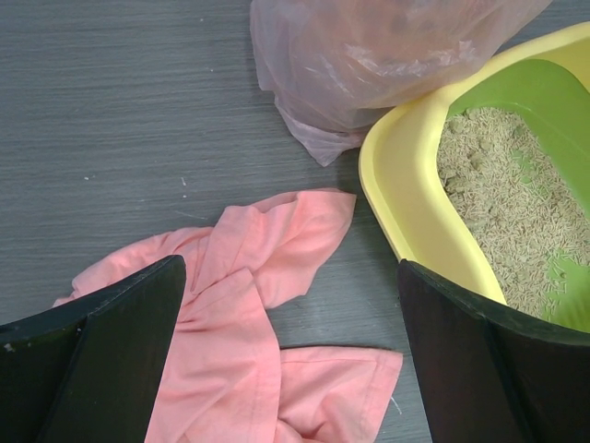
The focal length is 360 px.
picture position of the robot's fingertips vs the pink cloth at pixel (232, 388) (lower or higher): higher
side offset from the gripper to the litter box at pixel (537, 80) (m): right: 0.270
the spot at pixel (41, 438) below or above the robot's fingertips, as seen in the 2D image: below
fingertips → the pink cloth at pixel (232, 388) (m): 0.241
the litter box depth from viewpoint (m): 0.397
